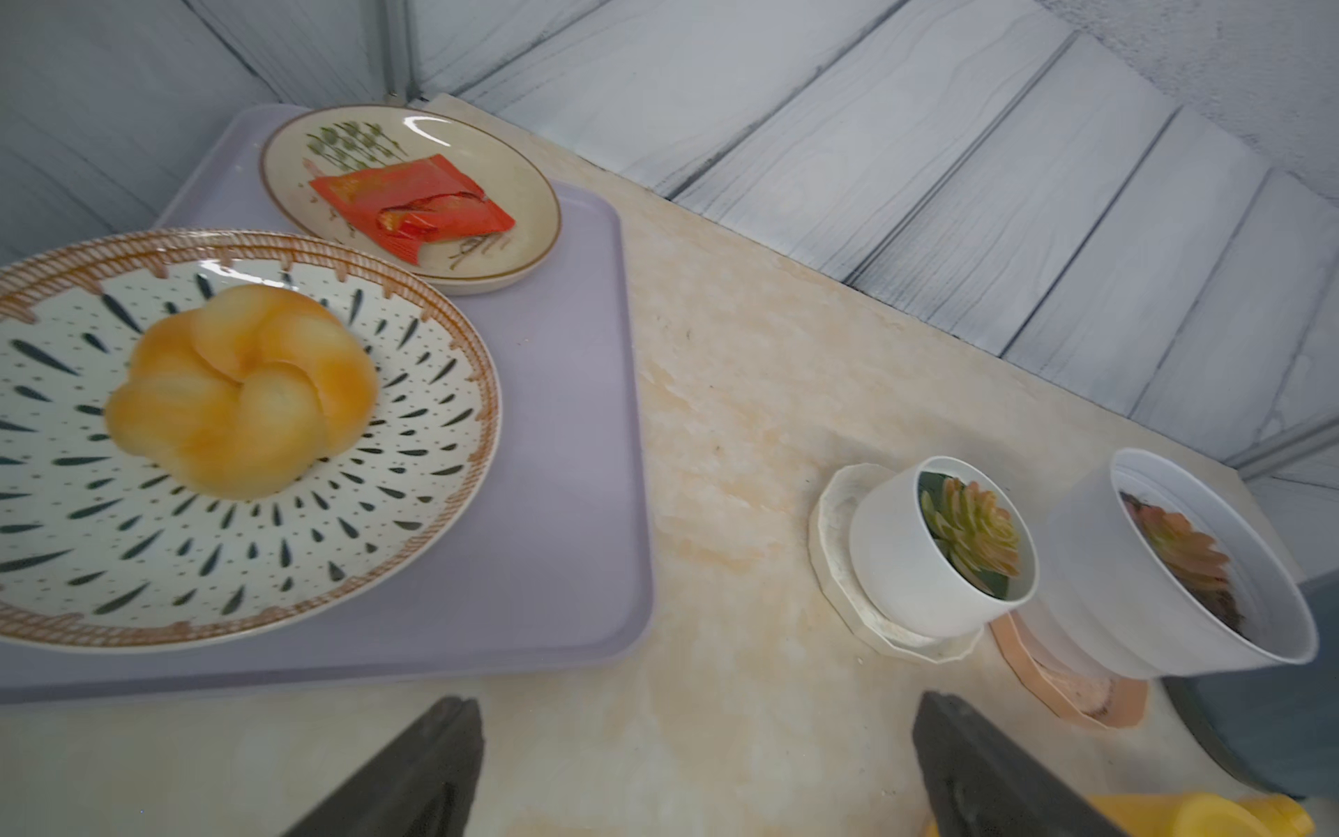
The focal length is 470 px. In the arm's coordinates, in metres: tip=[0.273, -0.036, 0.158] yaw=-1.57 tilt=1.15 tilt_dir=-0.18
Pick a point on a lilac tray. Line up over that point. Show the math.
Lilac tray: pixel (565, 506)
Going straight down, the gripper lands at: (562, 770)
Gap right in the picture ~ -0.017 m
Gap up in the picture ~ 0.116 m
Picture right, in the arm's axes = (cos(yaw), sin(yaw)) = (cos(-1.57), sin(-1.57)) = (0.001, -1.000)
Picture up, in the arm's axes = (-sin(yaw), cos(yaw)) = (1.000, 0.001)
Move = gap right * picture right + gap up * picture up = -0.017 * (0.001, -1.000) + 0.116 * (1.000, 0.001) = (0.116, 0.017) m
Target = tip + move = (0.273, -0.036) + (0.116, 0.017) = (0.389, -0.019) m
Distance to move = sqrt(0.116**2 + 0.017**2) = 0.117 m
Lined up before moving (within 0.02 m)? 0.117 >= 0.02, so no
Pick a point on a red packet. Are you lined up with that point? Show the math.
Red packet: pixel (411, 202)
Going straight down, the gripper lands at: (562, 770)
Gap right in the picture ~ -0.155 m
Gap up in the picture ~ 0.302 m
Picture right, in the arm's axes = (cos(yaw), sin(yaw)) = (cos(-1.57), sin(-1.57)) = (0.001, -1.000)
Picture up, in the arm's axes = (-sin(yaw), cos(yaw)) = (1.000, 0.001)
Move = gap right * picture right + gap up * picture up = -0.155 * (0.001, -1.000) + 0.302 * (1.000, 0.001) = (0.302, 0.155) m
Target = tip + move = (0.273, -0.036) + (0.302, 0.155) = (0.575, 0.119) m
Distance to move = sqrt(0.302**2 + 0.155**2) = 0.339 m
Lined up (within 0.02 m)? 0.339 >= 0.02, so no
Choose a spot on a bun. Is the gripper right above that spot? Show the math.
Bun: pixel (240, 393)
Going straight down, the gripper lands at: (562, 770)
Gap right in the picture ~ -0.166 m
Gap up in the picture ~ 0.123 m
Picture right, in the arm's axes = (cos(yaw), sin(yaw)) = (cos(-1.57), sin(-1.57)) = (0.001, -1.000)
Picture up, in the arm's axes = (-sin(yaw), cos(yaw)) = (1.000, 0.001)
Move = gap right * picture right + gap up * picture up = -0.166 * (0.001, -1.000) + 0.123 * (1.000, 0.001) = (0.123, 0.166) m
Target = tip + move = (0.273, -0.036) + (0.123, 0.166) = (0.396, 0.130) m
Distance to move = sqrt(0.123**2 + 0.166**2) = 0.207 m
Lined up (within 0.02 m)? 0.207 >= 0.02, so no
